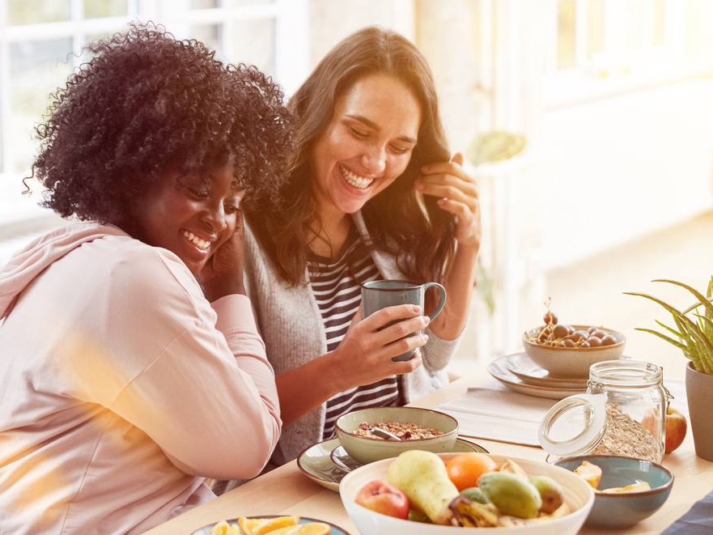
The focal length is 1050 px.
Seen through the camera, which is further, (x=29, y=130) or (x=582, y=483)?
(x=29, y=130)

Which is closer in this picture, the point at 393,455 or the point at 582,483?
the point at 582,483

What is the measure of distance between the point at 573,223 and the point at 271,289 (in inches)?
152

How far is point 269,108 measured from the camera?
1586 mm

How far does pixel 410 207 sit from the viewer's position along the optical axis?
211 cm

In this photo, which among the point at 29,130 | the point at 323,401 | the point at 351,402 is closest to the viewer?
the point at 323,401

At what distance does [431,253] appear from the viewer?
6.87 ft

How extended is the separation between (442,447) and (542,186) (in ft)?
11.2

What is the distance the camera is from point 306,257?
6.47 feet

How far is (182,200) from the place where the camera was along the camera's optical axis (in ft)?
4.59

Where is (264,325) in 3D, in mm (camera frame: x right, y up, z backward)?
(-166, -105, -1892)

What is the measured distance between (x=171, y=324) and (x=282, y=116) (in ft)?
1.70

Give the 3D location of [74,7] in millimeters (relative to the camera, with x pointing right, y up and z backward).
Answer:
(-871, 803, -3246)

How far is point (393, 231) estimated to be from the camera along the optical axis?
2.12 m

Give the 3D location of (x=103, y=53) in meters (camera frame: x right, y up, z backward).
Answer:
(-0.36, 0.30, -1.48)

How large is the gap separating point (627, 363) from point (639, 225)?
5022mm

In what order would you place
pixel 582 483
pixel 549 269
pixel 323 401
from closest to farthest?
pixel 582 483, pixel 323 401, pixel 549 269

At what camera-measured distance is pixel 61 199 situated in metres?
1.45

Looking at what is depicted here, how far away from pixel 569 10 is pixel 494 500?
4.91m

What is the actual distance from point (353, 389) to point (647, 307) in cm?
68

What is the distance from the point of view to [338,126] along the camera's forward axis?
196 centimetres

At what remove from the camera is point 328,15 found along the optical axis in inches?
159

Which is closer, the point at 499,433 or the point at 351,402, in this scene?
the point at 499,433
